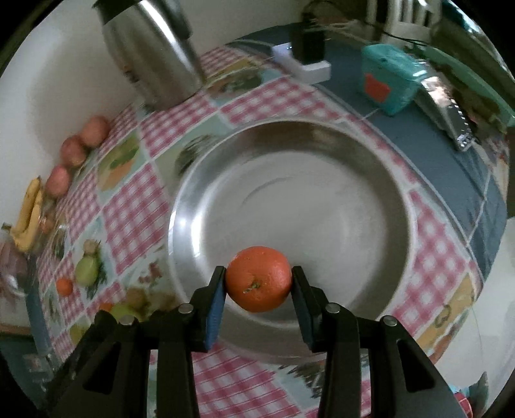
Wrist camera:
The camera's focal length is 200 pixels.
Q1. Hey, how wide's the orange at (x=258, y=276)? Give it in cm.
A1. around 3.6cm

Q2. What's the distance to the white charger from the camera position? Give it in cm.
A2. around 22.1cm

